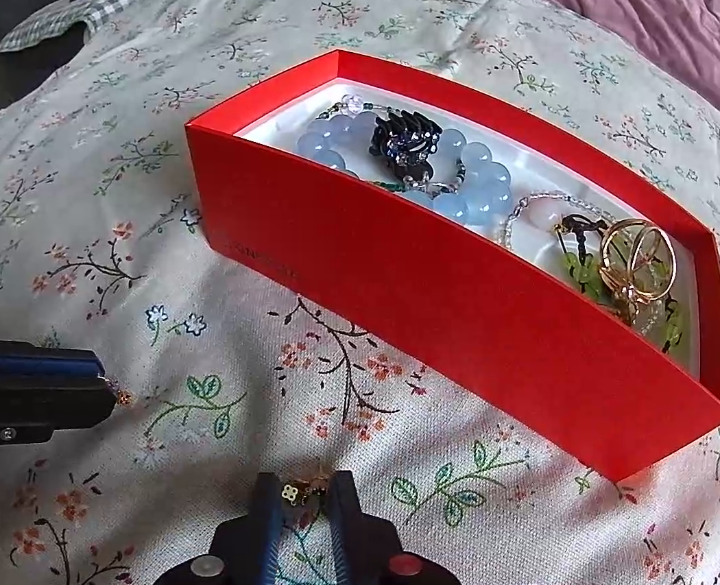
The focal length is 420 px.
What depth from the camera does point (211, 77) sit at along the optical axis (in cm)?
26.1

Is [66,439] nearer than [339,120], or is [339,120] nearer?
[66,439]

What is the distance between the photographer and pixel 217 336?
13.8 cm

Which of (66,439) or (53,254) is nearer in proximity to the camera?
(66,439)

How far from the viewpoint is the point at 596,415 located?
0.106 meters

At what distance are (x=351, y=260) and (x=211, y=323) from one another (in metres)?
0.056

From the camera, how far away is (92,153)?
205 millimetres

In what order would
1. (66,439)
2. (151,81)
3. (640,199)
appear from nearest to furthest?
(66,439), (640,199), (151,81)

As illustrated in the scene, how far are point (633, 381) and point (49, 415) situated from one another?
156 mm

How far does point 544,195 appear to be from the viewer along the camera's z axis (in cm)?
14.4

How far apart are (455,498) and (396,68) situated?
167 mm

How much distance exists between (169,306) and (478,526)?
128 mm

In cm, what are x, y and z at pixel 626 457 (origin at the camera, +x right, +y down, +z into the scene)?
(8.6, 4.6, 10.7)

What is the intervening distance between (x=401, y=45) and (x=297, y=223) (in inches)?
10.28

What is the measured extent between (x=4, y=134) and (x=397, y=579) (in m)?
0.427

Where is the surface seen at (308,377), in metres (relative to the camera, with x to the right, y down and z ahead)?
(-0.016, 0.026, 0.129)

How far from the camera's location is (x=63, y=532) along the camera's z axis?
0.295ft

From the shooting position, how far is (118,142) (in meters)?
0.210

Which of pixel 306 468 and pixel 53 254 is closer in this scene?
pixel 306 468

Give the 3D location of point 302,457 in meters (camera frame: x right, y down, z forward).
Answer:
(-0.016, 0.047, 0.115)

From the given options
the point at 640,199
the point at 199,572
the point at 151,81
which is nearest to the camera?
the point at 199,572

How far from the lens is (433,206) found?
0.126 m

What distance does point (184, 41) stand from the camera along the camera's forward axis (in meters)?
0.367
